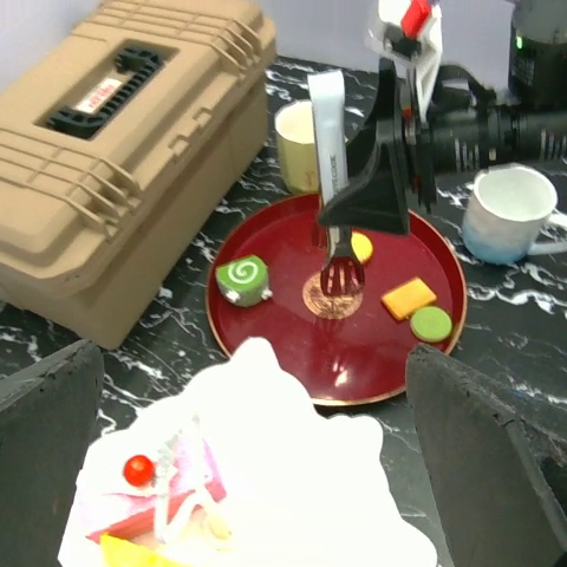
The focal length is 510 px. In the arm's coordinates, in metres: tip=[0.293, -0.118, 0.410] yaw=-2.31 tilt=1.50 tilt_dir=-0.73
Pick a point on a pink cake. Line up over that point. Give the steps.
Pink cake: pixel (121, 510)
Going straight down, the gripper lands at: (274, 479)
Offset right in the image ≈ -0.076 m
Offset up in the image ≈ -0.015 m
Image right, in the arm's axes = (cos(yaw), sin(yaw)) = (cos(-2.31), sin(-2.31)) = (-0.674, -0.739)
Image up, in the arm's axes = (-sin(yaw), cos(yaw)) = (0.739, -0.674)
Move = offset right × image right + offset up × image up = -0.076 × (-0.674, -0.739) + (-0.015) × (0.739, -0.674) = (0.040, 0.066) m
Goal = tip + move = (0.293, -0.118) + (0.040, 0.066) = (0.333, -0.052) m
Distance to move = √(0.040² + 0.066²) = 0.077 m
Lined up already (within 0.02 m)? 0.077 ≥ 0.02, so no
